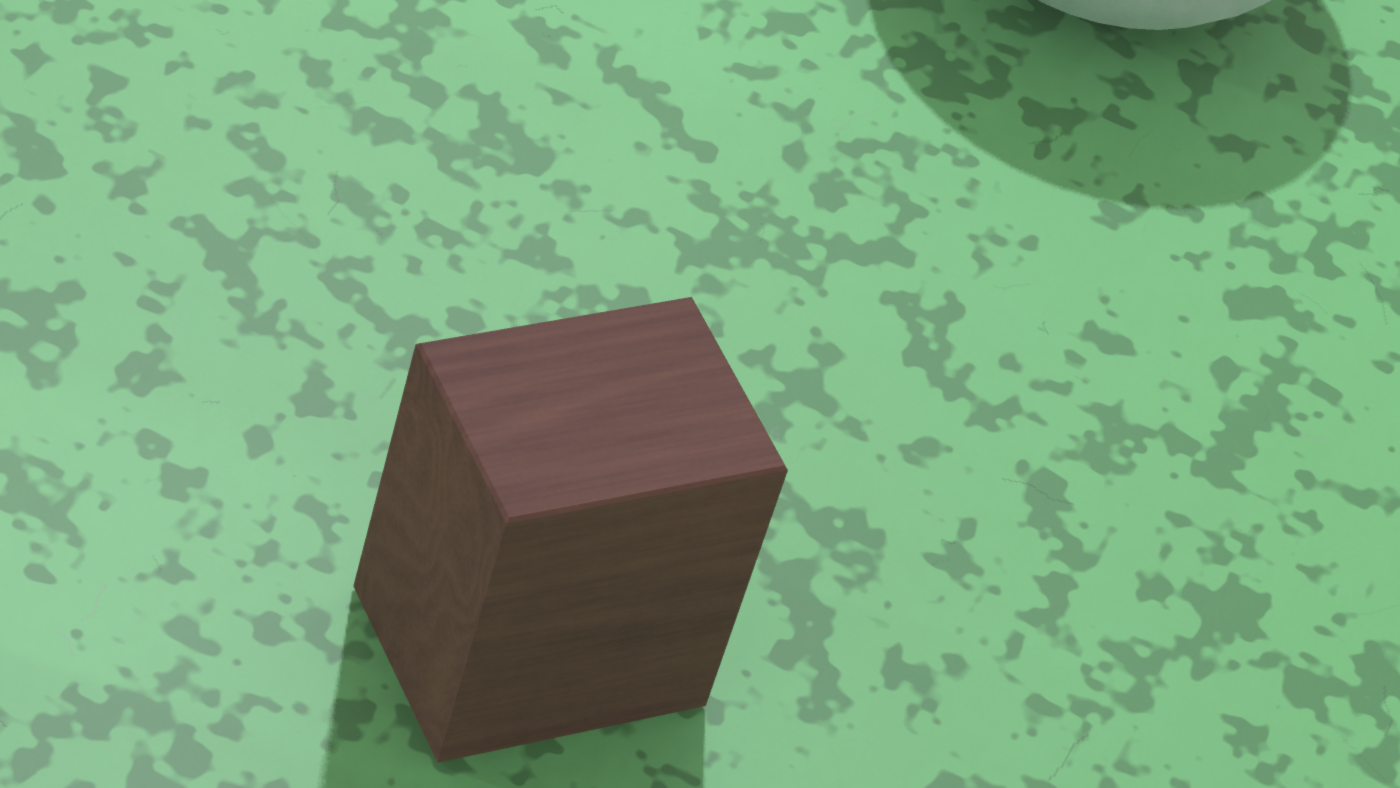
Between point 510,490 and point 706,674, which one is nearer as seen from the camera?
point 510,490

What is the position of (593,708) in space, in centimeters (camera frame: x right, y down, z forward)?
(-1.6, 4.7, 70.8)

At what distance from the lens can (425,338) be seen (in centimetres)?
76.0

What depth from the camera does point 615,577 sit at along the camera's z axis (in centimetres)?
68.5

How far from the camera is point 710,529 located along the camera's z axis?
685 millimetres

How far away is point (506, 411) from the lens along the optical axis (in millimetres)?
677

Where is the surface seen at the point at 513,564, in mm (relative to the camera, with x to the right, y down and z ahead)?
(-26, 24, 672)

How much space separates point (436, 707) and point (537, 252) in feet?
0.349

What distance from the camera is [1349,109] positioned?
0.848 meters

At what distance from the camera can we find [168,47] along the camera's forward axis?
792 mm

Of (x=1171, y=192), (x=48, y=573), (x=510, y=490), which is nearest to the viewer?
(x=510, y=490)

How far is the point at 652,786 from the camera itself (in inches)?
27.89

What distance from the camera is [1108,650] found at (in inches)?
29.41

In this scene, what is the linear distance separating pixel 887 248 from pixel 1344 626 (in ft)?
0.330

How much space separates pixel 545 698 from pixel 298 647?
3.9cm

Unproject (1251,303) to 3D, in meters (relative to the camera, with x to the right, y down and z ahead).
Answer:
(0.093, -0.015, 0.808)

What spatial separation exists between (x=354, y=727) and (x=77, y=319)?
8.8 cm

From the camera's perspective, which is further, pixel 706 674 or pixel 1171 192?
pixel 1171 192

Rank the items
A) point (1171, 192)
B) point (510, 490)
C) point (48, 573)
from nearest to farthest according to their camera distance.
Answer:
point (510, 490)
point (48, 573)
point (1171, 192)

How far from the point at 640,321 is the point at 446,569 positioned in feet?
0.151

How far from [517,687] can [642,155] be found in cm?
13.4

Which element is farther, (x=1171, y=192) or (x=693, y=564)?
(x=1171, y=192)

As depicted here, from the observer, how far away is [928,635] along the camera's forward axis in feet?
2.431
